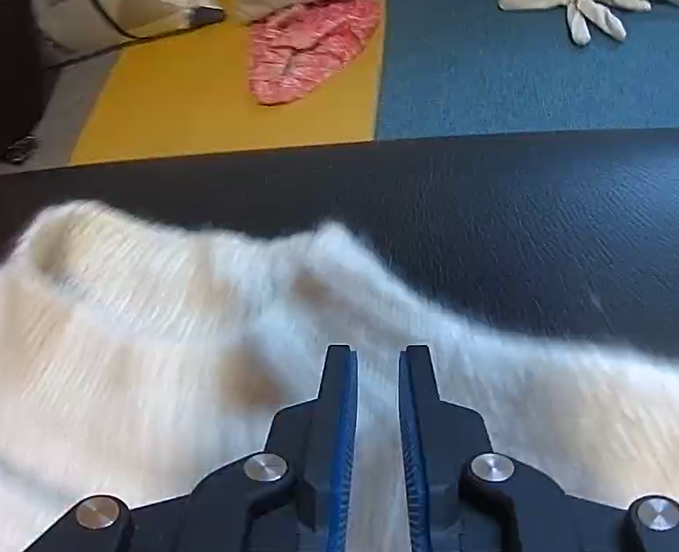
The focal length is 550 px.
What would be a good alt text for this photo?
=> A robot gripper reaches over a fuzzy, light-colored knit garment lying on a black surface.
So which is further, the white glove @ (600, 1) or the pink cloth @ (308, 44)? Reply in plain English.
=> Of the white glove @ (600, 1) and the pink cloth @ (308, 44), the one with the larger depth is the pink cloth.
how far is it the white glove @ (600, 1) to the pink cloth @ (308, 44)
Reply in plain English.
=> Measured in 3D, the distance from the white glove @ (600, 1) to the pink cloth @ (308, 44) is 27.7 centimetres.
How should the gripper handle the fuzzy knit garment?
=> It should pinch a fold of the fabric gently and lift slowly so the knit doesn't snag or stretch.
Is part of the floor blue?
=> Yes, there is a blue area of floor beside a yellow one.
